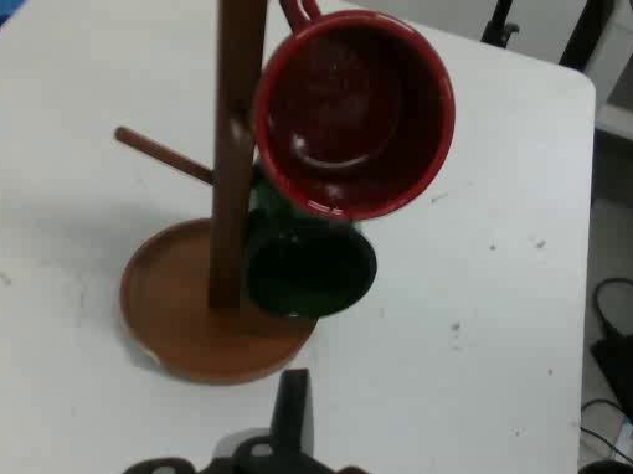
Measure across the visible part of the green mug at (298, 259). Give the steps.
Physical span ~ 8.8 cm
Endpoints: (249, 228), (359, 298)
Span in pixels = sqrt((359 - 249)**2 + (298 - 228)**2) = 130 px
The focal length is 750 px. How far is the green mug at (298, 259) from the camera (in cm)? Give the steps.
Distance = focal length * physical span / span in pixels = 750 * 8.8 / 130 = 50.8 cm
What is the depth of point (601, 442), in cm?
124.7
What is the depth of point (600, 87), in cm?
127.7
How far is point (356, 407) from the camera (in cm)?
54.6
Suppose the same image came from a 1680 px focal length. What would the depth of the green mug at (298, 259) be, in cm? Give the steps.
Distance = focal length * physical span / span in pixels = 1680 * 8.8 / 130 = 113.7 cm
